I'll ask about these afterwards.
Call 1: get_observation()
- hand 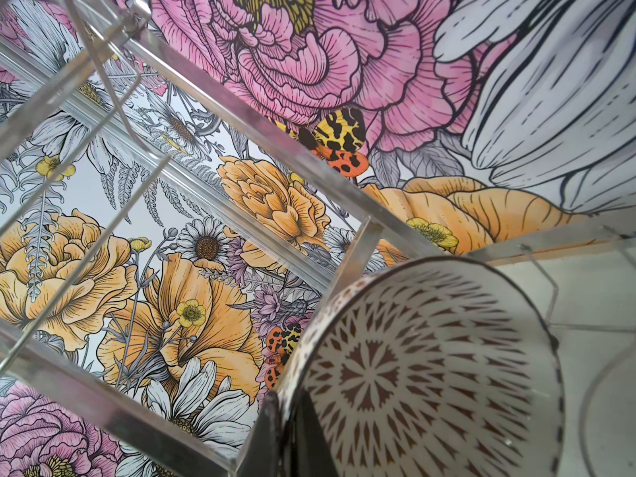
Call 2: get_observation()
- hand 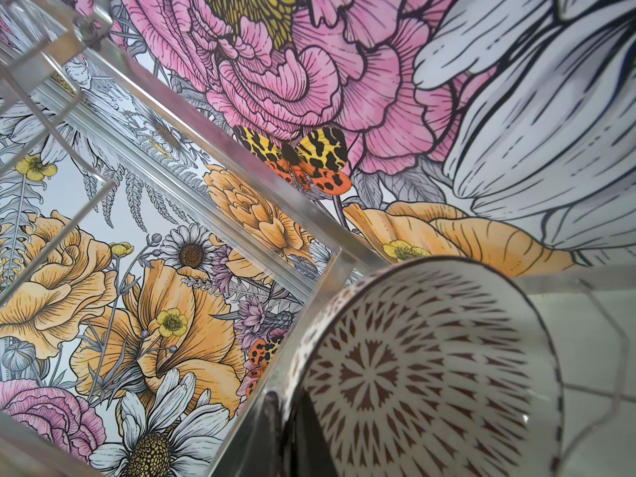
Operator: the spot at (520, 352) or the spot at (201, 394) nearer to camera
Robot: spot at (520, 352)
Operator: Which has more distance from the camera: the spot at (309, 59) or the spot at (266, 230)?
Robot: spot at (266, 230)
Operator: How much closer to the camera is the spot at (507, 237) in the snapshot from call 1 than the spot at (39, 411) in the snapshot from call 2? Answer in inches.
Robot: 5.8
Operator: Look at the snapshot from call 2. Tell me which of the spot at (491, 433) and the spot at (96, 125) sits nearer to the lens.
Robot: spot at (491, 433)
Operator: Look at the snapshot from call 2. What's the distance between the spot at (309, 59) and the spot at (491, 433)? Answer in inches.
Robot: 9.2
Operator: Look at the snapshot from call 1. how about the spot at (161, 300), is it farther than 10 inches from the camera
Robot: Yes.
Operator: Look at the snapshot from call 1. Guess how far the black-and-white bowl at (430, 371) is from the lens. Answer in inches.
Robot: 5.7
